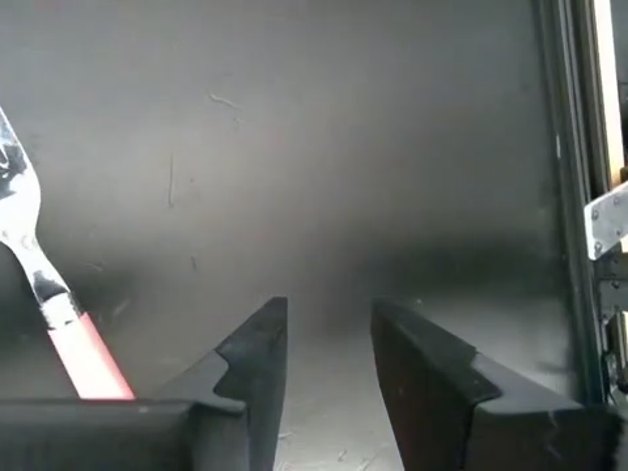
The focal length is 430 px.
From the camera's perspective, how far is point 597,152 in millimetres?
414

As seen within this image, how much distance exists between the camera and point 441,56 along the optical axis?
28.0cm

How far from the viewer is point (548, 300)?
1.245 ft

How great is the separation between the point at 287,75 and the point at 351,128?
4.7 cm

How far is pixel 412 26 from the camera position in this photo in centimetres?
26.2

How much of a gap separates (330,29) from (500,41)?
173 millimetres

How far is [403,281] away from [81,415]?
0.235m

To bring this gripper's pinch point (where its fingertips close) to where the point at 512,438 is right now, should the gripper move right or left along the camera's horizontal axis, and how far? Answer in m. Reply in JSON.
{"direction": "right", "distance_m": 0.020}

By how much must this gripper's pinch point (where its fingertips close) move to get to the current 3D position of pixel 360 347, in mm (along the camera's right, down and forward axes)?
(22, 41, 125)

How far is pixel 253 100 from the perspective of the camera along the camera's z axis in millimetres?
191

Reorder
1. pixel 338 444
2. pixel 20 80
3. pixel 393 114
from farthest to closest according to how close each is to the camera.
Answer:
pixel 393 114, pixel 338 444, pixel 20 80

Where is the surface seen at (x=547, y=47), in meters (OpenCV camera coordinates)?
(0.199, -0.160, 0.373)

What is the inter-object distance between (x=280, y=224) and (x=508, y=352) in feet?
0.772

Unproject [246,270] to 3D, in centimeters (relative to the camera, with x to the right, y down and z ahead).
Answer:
(-3.1, 1.6, 18.9)

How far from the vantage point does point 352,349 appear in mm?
230

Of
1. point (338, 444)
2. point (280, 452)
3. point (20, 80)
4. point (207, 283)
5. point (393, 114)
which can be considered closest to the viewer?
point (20, 80)

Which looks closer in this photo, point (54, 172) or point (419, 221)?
point (54, 172)

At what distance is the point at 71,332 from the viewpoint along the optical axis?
141 millimetres

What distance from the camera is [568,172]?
39.0cm

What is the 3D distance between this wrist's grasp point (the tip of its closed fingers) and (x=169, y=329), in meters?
0.085

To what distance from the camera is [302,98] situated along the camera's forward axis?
209 mm

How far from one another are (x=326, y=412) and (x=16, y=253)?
0.160m

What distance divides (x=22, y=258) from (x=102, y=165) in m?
0.042

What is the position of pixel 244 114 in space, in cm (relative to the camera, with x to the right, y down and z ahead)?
(-3.1, -5.4, 18.8)

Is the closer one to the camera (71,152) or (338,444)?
(71,152)

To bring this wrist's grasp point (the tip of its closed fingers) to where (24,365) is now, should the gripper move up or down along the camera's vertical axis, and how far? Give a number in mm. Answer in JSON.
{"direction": "down", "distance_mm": 23}

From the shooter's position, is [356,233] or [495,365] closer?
[495,365]
